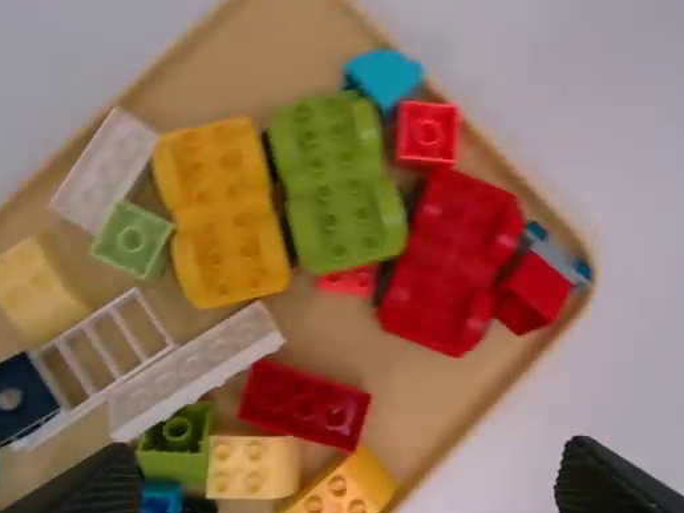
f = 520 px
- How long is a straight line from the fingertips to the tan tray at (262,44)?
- 27.4 cm
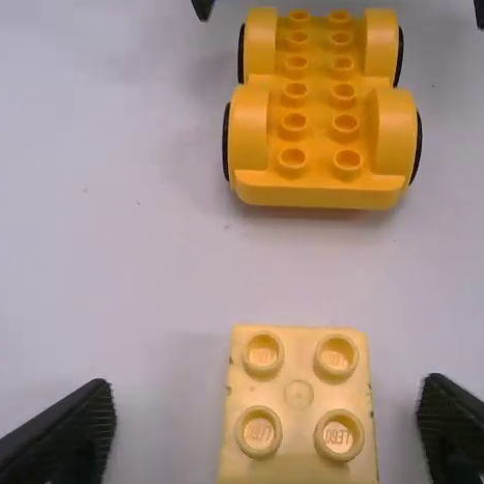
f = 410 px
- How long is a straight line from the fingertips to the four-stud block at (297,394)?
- 1.3 cm
